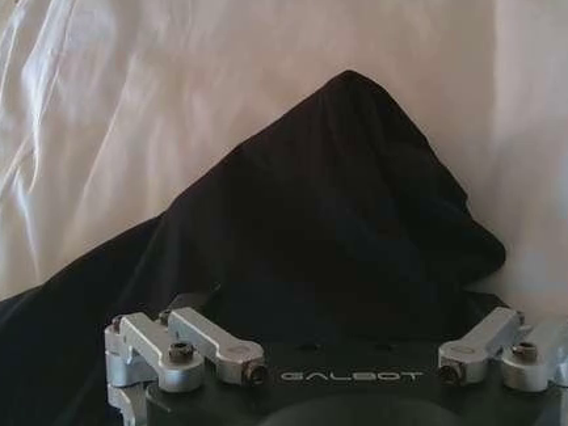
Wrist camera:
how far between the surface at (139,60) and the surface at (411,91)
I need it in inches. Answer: 9.9 inches
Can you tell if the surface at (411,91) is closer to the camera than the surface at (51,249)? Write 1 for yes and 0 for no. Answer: 1
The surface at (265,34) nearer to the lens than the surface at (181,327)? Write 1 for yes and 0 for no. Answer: 0
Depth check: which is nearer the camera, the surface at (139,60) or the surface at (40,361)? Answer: the surface at (40,361)
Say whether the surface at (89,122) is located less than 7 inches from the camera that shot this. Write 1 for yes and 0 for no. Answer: 0
